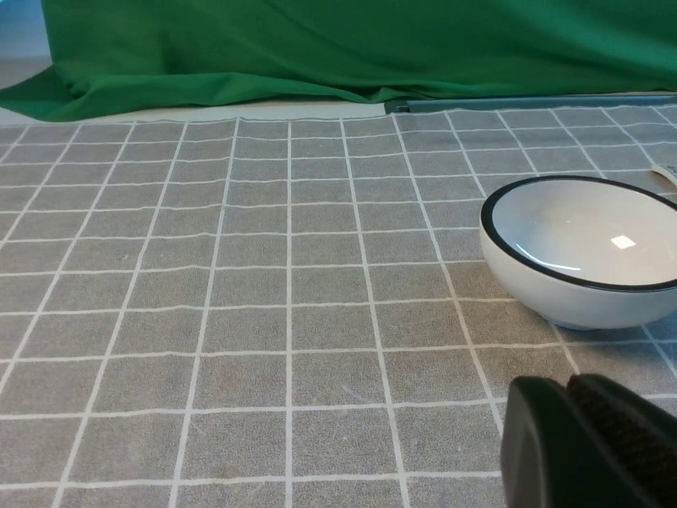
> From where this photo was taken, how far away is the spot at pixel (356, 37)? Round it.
60 centimetres
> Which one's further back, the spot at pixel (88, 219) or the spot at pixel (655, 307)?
the spot at pixel (88, 219)
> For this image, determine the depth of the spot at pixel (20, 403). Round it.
30 centimetres
